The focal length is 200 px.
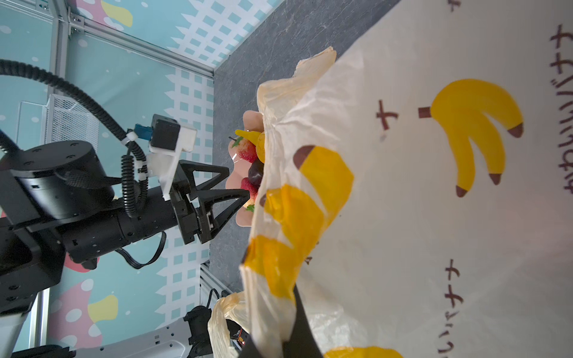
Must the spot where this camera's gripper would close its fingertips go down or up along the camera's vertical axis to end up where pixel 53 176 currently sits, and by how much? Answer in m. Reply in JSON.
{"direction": "up", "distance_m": 0.046}

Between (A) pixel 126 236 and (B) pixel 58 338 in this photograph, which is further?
(B) pixel 58 338

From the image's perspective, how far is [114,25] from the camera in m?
0.61

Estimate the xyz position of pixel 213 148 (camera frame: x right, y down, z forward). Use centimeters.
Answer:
(-25.7, -8.3, 76.0)

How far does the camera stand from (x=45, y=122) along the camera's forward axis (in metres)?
0.50

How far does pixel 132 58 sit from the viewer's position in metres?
0.67

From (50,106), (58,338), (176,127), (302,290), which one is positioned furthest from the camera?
(58,338)

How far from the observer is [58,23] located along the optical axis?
54.3 cm

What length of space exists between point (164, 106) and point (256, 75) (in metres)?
0.40

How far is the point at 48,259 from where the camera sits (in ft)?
0.69

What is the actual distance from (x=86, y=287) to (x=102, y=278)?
36 millimetres

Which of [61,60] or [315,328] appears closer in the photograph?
[315,328]

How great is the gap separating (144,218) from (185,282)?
642 mm

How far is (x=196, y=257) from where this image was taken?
78.3cm

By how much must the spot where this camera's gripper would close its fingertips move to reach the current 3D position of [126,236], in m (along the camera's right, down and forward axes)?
(-0.186, 0.023, 0.148)

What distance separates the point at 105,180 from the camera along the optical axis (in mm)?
221

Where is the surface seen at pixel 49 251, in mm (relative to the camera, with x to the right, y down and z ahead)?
(-245, 79, 211)

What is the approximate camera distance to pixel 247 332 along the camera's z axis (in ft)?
1.57

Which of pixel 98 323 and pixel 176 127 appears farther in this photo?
pixel 98 323

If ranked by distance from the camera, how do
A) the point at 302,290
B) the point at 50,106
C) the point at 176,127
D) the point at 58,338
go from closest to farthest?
the point at 302,290 → the point at 176,127 → the point at 50,106 → the point at 58,338

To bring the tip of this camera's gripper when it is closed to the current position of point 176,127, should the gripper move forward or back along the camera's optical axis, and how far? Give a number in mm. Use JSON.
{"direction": "forward", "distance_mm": 136}

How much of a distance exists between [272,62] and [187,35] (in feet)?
1.17

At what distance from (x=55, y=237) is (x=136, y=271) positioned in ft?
1.83

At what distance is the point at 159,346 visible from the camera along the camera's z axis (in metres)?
0.39

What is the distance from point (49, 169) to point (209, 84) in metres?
0.75

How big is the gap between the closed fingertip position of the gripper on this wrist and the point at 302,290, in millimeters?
13

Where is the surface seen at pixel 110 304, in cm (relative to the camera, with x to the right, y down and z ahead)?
(-52.4, 38.1, 61.4)
